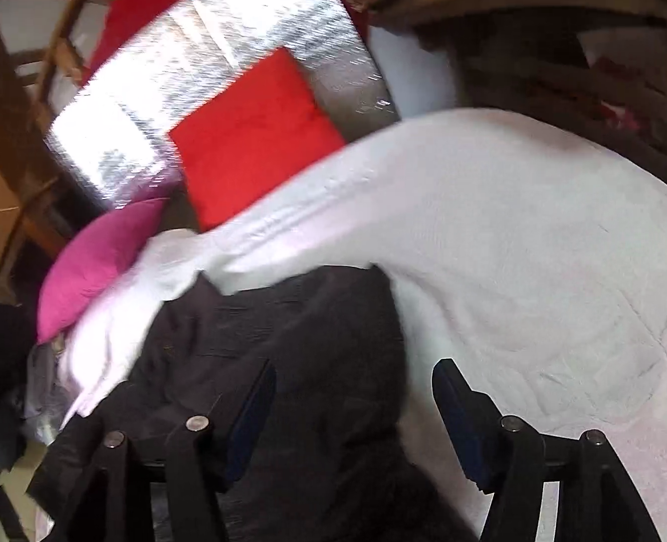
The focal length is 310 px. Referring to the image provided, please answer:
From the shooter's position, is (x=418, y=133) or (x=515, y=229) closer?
(x=515, y=229)

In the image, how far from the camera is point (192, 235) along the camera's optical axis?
64.7 cm

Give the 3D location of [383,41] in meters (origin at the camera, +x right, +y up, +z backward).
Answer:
(0.127, 0.639, -0.668)

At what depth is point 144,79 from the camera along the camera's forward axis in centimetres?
62.6

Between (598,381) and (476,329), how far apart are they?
9.9 cm

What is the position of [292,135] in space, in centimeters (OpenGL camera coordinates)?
(-9.3, 29.9, -62.8)

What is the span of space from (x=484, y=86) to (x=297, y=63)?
539mm

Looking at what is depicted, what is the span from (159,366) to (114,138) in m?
0.797

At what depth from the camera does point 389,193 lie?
385 millimetres

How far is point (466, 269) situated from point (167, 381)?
1.124 ft

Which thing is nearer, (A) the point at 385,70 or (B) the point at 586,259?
(B) the point at 586,259

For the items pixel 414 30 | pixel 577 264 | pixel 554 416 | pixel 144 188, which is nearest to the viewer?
pixel 554 416

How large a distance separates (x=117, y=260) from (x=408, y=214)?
20.80 inches

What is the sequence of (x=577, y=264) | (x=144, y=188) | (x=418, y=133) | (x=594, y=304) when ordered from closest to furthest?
1. (x=594, y=304)
2. (x=577, y=264)
3. (x=418, y=133)
4. (x=144, y=188)

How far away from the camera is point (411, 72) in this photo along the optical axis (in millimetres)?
734

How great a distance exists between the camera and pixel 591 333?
0.149 m

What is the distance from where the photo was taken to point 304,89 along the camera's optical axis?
64.8 cm

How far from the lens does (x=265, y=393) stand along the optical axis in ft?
0.328

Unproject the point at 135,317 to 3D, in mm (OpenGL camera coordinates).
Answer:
(-374, -83, -486)

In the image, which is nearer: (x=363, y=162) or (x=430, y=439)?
(x=430, y=439)

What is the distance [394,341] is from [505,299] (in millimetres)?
97

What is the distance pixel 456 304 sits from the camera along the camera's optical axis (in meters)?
0.226

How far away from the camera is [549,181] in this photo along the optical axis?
261 mm
